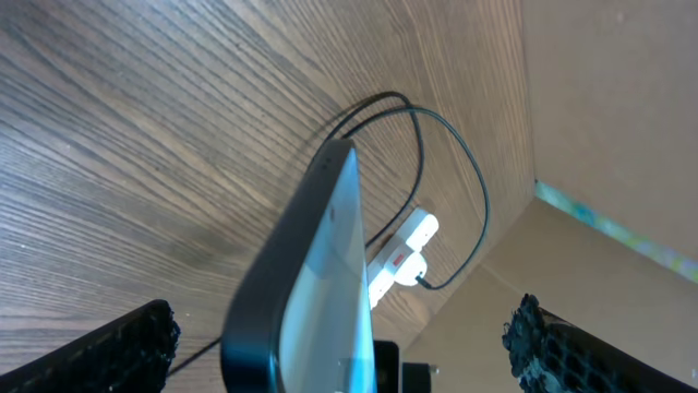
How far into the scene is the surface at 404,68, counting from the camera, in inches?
14.4 inches

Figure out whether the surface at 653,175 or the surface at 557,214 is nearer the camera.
The surface at 653,175

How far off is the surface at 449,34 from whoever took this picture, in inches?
15.1 inches

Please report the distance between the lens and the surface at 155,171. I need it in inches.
10.3 inches

